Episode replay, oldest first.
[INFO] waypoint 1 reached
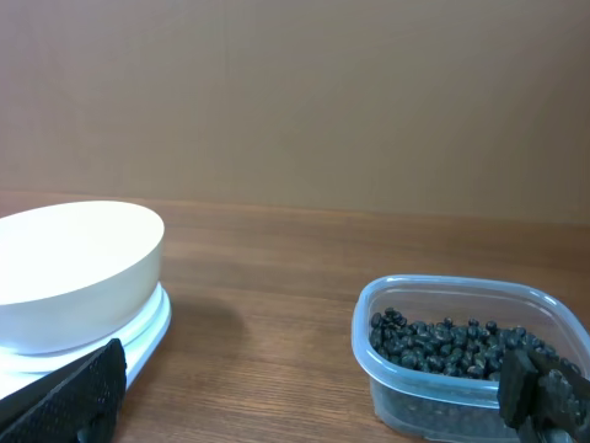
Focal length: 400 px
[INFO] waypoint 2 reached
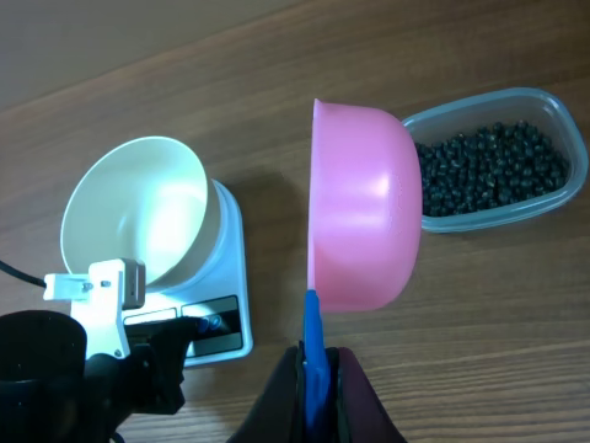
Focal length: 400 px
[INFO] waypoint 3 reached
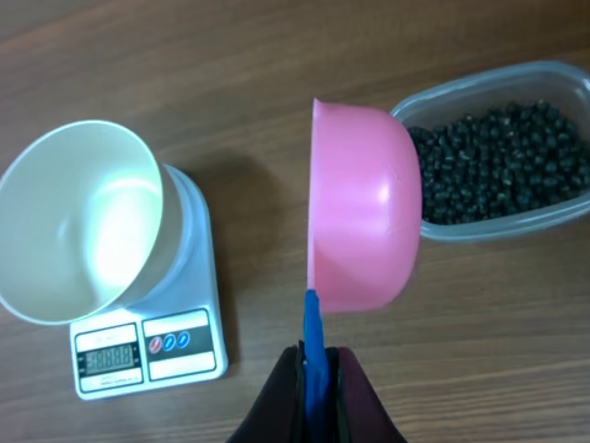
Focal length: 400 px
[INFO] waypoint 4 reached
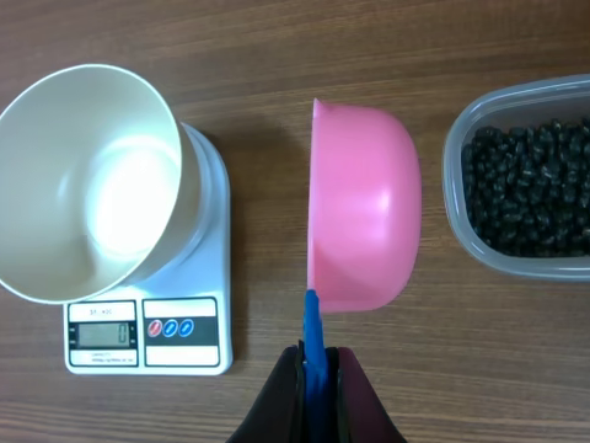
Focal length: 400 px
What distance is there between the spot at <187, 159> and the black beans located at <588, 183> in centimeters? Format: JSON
{"answer_cm": 25.3}
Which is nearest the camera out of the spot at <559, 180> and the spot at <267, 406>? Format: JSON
{"answer": "spot at <267, 406>"}
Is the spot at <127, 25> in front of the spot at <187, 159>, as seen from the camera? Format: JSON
{"answer": false}
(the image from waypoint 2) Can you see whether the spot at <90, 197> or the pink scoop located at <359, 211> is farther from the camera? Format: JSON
{"answer": "spot at <90, 197>"}
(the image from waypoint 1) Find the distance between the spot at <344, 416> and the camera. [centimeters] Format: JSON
{"answer_cm": 29.6}
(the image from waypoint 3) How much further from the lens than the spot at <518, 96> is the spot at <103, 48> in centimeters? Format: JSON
{"answer_cm": 20.6}
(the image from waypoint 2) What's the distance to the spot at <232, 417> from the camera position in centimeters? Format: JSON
{"answer_cm": 39.9}
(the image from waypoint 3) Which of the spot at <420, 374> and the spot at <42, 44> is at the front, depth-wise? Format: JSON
{"answer": "spot at <420, 374>"}
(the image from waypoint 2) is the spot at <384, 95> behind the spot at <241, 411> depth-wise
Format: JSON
{"answer": true}
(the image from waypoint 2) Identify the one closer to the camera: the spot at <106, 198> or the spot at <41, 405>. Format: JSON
{"answer": "spot at <41, 405>"}
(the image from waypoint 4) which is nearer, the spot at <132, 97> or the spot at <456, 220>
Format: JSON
{"answer": "spot at <456, 220>"}
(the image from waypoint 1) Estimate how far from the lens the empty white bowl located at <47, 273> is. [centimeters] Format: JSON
{"answer_cm": 39.0}
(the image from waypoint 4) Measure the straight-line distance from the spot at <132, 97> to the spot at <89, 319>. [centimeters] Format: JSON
{"answer_cm": 19.0}
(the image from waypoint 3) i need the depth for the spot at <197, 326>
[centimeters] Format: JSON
{"answer_cm": 36.1}
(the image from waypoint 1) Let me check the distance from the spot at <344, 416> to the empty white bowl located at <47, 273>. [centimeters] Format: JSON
{"answer_cm": 30.3}
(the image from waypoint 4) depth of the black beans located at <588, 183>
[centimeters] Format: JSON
{"answer_cm": 23.0}
